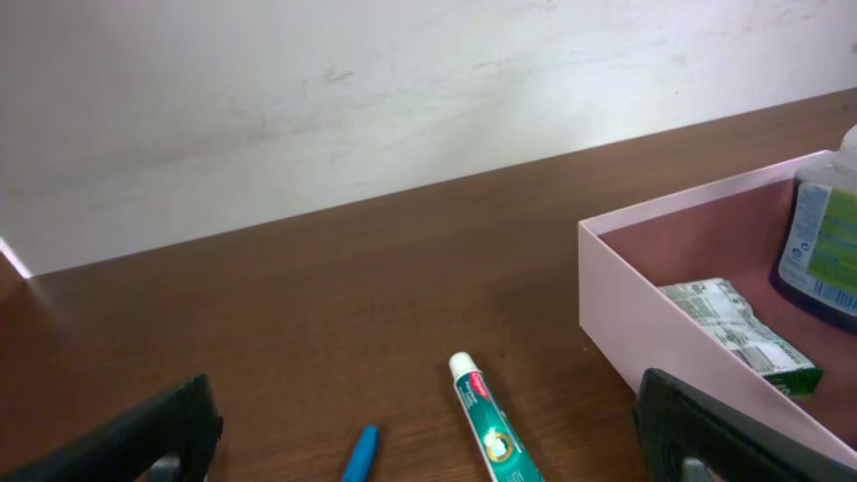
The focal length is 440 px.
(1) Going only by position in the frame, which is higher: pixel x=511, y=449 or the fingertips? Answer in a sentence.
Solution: The fingertips are higher in the frame.
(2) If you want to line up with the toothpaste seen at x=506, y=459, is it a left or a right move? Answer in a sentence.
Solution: I'd say right.
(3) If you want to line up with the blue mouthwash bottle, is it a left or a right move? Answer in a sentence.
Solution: I'd say right.
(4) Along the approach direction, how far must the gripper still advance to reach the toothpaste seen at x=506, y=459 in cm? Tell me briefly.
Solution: Something like 8.9 cm.
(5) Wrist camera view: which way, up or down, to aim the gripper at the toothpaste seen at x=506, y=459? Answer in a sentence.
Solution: That's a move down.
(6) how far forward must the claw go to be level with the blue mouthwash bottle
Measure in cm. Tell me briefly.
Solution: Around 17.6 cm to go.
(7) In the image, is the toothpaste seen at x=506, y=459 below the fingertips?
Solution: Yes.
